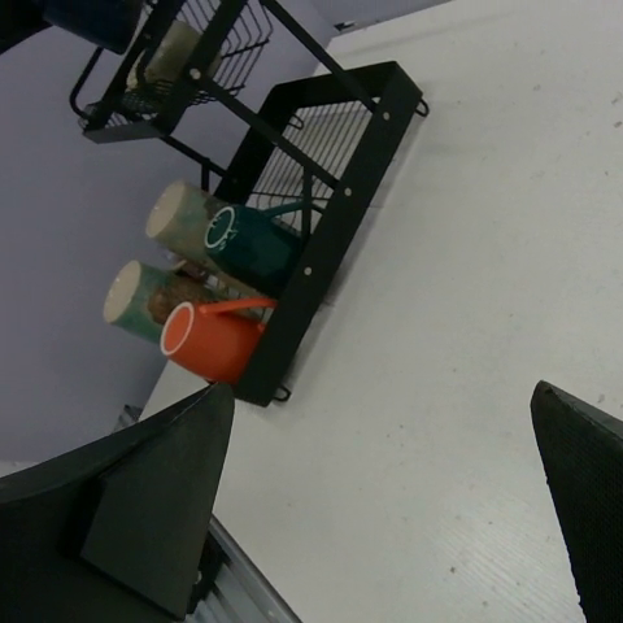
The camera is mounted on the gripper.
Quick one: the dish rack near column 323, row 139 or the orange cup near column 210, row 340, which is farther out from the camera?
dish rack

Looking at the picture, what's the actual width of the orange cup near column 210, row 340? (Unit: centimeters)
8.9

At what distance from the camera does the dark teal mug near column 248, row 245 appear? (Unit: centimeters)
50.1

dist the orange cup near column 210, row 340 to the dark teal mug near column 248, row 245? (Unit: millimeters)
100

